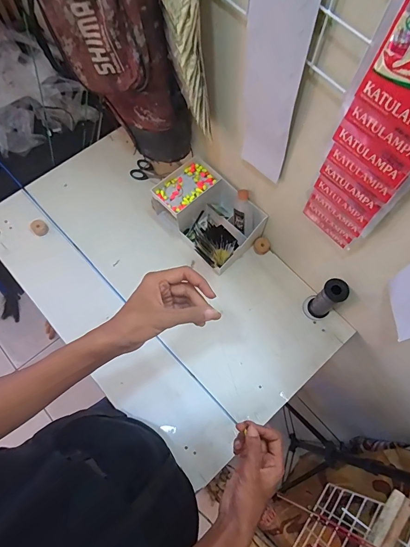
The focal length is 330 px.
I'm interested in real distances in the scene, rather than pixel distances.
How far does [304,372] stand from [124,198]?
60.9 centimetres

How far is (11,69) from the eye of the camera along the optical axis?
91.0 cm

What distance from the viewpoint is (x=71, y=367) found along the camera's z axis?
378 mm

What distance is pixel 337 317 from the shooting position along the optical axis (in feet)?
2.387

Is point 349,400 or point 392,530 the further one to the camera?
point 349,400

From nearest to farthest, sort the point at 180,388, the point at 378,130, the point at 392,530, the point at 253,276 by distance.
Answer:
the point at 378,130, the point at 392,530, the point at 180,388, the point at 253,276

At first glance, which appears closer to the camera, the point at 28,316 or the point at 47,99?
the point at 47,99

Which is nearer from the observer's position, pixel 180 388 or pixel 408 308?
pixel 408 308

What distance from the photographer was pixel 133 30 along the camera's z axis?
1.750 feet

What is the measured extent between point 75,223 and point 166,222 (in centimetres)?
23.3

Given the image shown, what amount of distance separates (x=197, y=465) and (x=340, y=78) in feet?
2.191

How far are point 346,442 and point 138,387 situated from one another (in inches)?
37.25

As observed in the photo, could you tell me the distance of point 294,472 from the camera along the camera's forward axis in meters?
1.180

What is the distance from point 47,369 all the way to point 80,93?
84.7 cm

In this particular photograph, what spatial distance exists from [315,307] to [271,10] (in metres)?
0.521

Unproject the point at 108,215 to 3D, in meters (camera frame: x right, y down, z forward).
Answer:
(-0.244, -0.145, 0.863)

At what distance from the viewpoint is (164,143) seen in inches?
28.46

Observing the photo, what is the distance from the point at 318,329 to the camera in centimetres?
72.5

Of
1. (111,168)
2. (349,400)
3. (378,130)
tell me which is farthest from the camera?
(349,400)

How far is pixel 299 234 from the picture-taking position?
81.0 centimetres

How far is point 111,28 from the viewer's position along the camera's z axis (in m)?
0.535

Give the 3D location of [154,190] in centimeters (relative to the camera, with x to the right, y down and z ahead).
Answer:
(-11.2, -18.3, 76.1)

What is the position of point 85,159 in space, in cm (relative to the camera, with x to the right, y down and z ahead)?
(-32.0, -30.2, 92.0)
